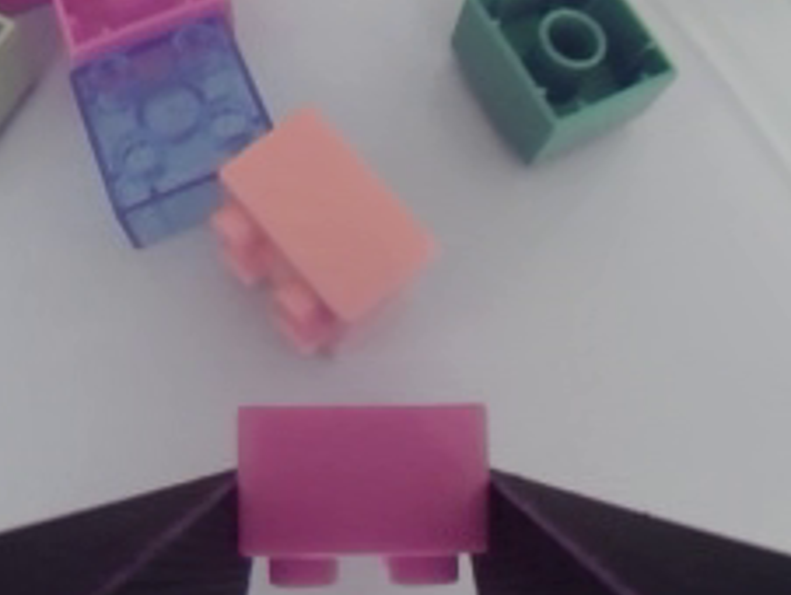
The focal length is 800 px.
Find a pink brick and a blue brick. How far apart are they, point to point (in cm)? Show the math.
Pink brick: pixel (362, 477), depth ≈ 9.3 cm
Blue brick: pixel (169, 92), depth ≈ 13.6 cm
Gap in the image plane ≈ 6.6 cm
Depth gap = 13.6 - 9.3 = 4.3 cm
Distance = √(gap in the image plane² + depth gap²) = √(6.6² + 4.3²) = 7.9 cm
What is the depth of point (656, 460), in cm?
14.5
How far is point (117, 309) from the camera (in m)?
0.143
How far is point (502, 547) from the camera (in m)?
0.084
